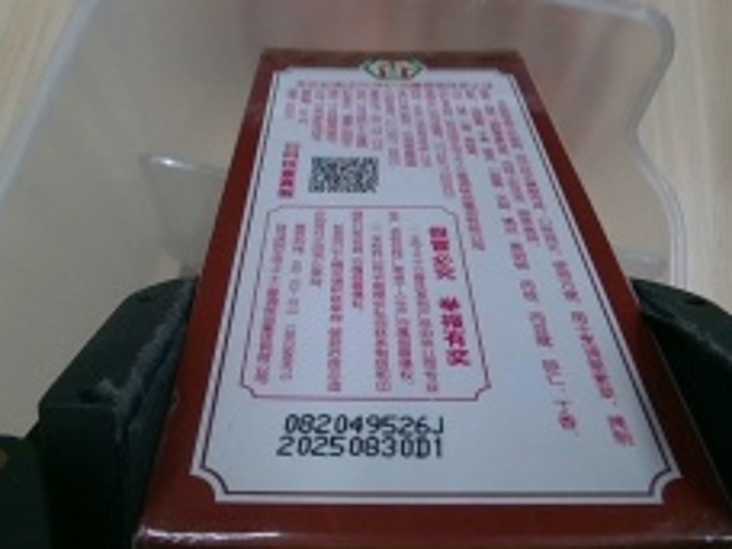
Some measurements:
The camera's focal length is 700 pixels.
Q: Order the white printed label @ (399, 296) and pixel (335, 544) by distance to the camera: which is closest? Reply in plain English.
A: It's pixel (335, 544).
Q: Let me know the depth of pixel (492, 460). (Unit: mm) Reply in plain English.
A: 74 millimeters or so.
Q: Which sits further from the lens, pixel (614, 107) or pixel (396, 113)? Reply in plain English.
A: Farther: pixel (614, 107)
Q: Distance, the white printed label @ (399, 296) to pixel (614, 107)? (Unit: mm) Reply in plain English.
A: About 111 millimeters.
Q: Pixel (252, 470) is how far from the camera? (Unit: mm) Reply in plain English.
A: Roughly 73 millimeters.
Q: How far away does pixel (191, 194) sit from the point where this was shot? (Unit: mm) Reply in plain English.
A: That's 177 millimeters.
